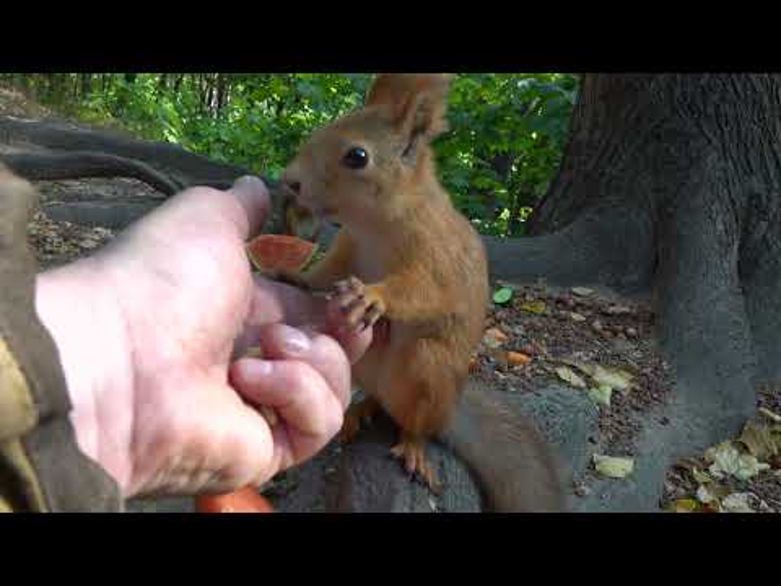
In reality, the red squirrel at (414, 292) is 6.7 cm wide.
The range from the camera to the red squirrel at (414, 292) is 52.5 cm.
